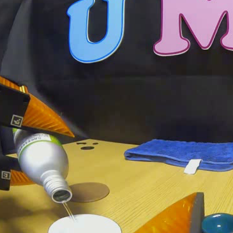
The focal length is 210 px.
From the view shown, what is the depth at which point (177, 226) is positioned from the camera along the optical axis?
98 mm

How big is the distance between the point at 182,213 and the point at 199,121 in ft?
1.919

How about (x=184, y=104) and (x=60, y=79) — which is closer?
(x=184, y=104)

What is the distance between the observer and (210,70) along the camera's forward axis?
0.567 meters

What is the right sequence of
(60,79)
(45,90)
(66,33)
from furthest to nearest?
(45,90) > (60,79) > (66,33)

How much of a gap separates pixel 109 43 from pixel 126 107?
0.286 metres

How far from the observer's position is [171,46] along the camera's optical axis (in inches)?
24.13

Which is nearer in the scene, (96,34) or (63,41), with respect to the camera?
(96,34)

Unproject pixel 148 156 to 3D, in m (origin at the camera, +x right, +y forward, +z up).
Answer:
(0.096, 0.640, -0.144)

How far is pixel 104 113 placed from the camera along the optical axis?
88.0 centimetres

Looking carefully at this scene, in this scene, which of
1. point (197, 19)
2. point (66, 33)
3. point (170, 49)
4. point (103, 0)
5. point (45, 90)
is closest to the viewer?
point (197, 19)

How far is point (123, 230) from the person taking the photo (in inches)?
10.50

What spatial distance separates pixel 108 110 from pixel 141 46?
322mm

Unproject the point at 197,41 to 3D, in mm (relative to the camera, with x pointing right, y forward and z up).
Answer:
(234, 560, 266)

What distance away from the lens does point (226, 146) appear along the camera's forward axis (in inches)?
22.56

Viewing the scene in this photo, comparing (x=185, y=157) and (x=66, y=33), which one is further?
(x=66, y=33)

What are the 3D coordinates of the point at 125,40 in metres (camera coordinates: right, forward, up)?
(0.013, 0.708, 0.306)

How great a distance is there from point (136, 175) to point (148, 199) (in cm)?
15.1

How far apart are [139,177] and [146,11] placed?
1.956 ft

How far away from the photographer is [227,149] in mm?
544

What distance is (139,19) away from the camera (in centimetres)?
65.3

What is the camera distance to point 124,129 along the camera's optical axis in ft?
2.782

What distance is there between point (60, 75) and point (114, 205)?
0.762m
